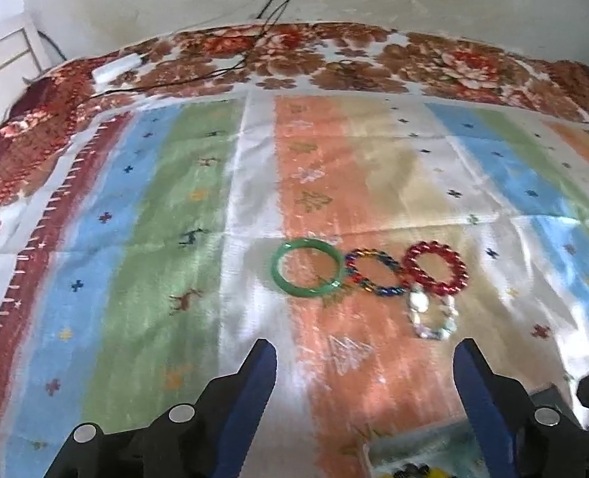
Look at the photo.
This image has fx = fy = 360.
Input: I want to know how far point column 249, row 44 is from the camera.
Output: 87.0 cm
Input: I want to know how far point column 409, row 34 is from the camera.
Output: 88.6 cm
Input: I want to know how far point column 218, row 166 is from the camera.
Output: 49.2 cm
